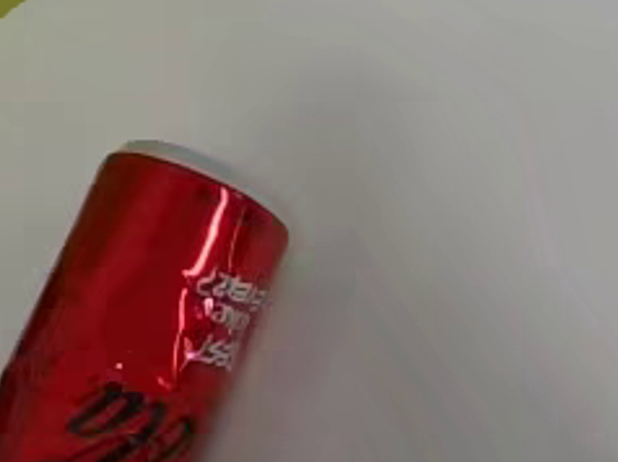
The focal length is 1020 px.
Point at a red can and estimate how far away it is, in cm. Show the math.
Position in the image: (99, 419)
Endpoints: (26, 325), (216, 409)
Size in pixels = √((216 − 26)² + (409 − 325)²) = 208 px
Real size ≈ 4.9 cm
Distance = focal length × real size ÷ size in pixels = 1020 × 4.9 ÷ 208 = 24.0 cm
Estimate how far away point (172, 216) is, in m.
0.238
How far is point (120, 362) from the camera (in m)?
0.229
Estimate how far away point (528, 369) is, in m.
0.260
